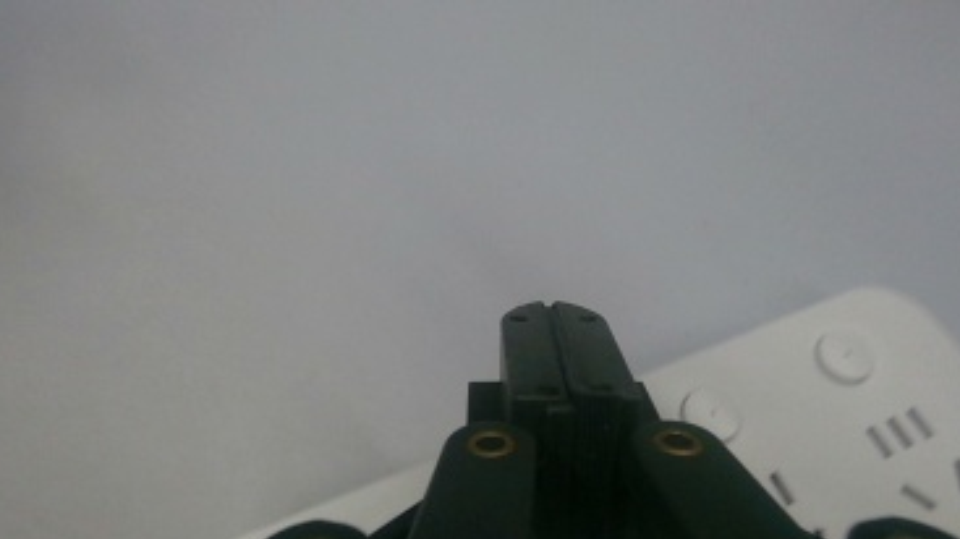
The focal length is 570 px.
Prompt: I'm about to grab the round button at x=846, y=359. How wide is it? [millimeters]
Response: 14 mm.

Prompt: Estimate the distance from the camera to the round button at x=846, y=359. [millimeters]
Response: 144 mm.

